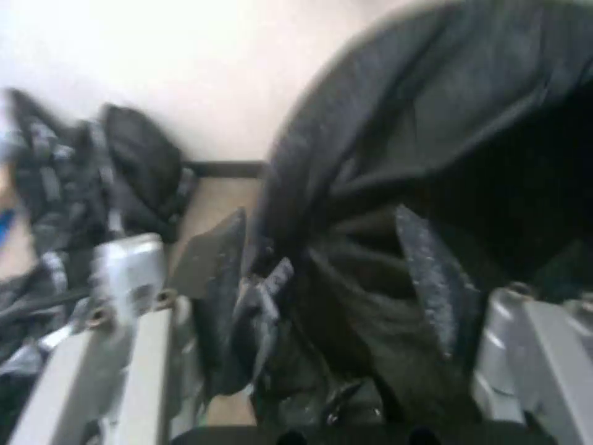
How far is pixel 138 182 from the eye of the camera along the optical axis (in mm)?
573

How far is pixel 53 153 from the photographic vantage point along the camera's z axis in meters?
0.67

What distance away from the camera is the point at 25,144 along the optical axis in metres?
0.64

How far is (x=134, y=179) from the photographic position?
0.57m

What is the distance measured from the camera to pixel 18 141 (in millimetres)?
640
